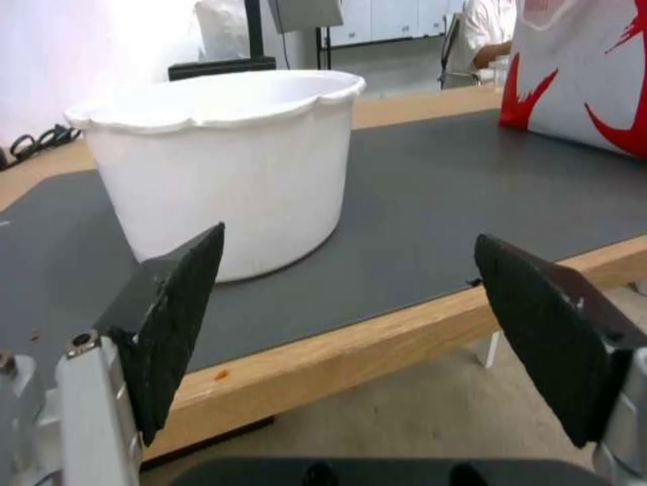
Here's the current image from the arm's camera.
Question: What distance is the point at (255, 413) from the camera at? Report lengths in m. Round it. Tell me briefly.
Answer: The distance between the lens and the point at (255, 413) is 0.18 m.

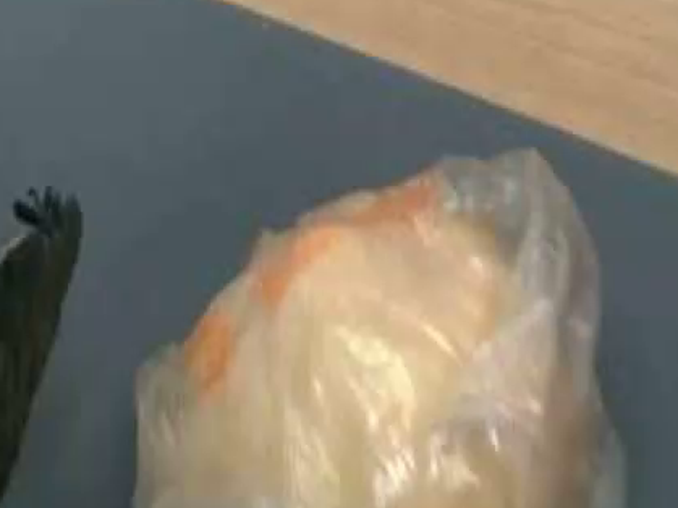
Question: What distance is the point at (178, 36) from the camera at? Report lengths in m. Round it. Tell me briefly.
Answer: The distance between the lens and the point at (178, 36) is 0.26 m.

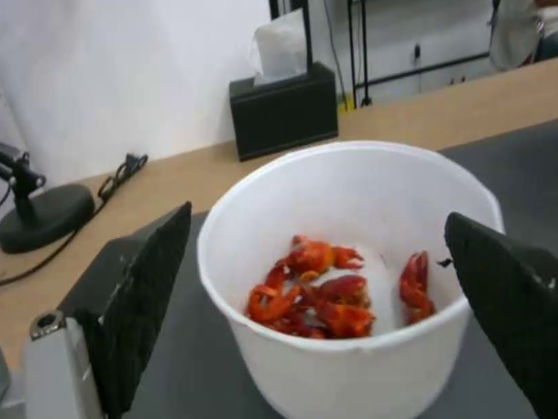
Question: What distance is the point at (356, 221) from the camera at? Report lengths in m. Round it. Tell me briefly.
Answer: The distance between the lens and the point at (356, 221) is 0.35 m.

